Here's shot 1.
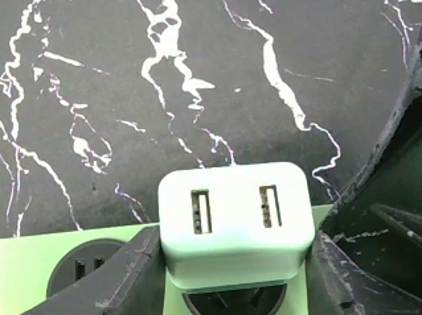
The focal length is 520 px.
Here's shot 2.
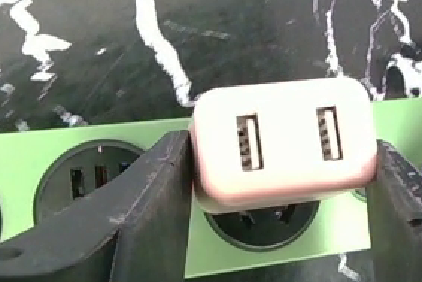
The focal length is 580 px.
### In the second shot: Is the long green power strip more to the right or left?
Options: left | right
left

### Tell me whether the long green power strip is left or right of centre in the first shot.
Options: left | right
left

